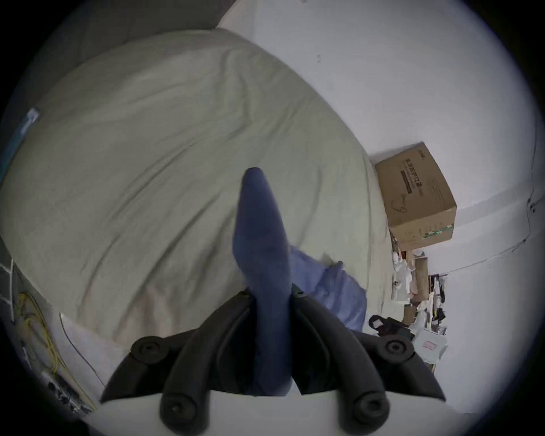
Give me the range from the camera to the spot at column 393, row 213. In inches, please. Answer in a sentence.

Along the camera's viewing axis, the spot at column 393, row 213 is 34.0 inches out.

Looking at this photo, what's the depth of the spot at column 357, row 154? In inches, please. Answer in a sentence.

The distance from the camera to the spot at column 357, row 154 is 30.7 inches.

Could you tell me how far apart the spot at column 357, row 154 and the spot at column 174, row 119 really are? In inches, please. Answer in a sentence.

From the spot at column 357, row 154 to the spot at column 174, row 119 it is 34.8 inches.

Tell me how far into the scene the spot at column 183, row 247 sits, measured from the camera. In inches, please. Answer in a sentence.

The spot at column 183, row 247 is at a depth of 6.5 inches.

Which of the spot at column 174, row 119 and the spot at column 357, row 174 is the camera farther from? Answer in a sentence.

Seen from the camera, of the spot at column 174, row 119 and the spot at column 357, row 174 the further one is the spot at column 357, row 174.

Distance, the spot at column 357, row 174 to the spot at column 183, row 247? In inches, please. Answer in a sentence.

The vector from the spot at column 357, row 174 to the spot at column 183, row 247 has a length of 28.5 inches.

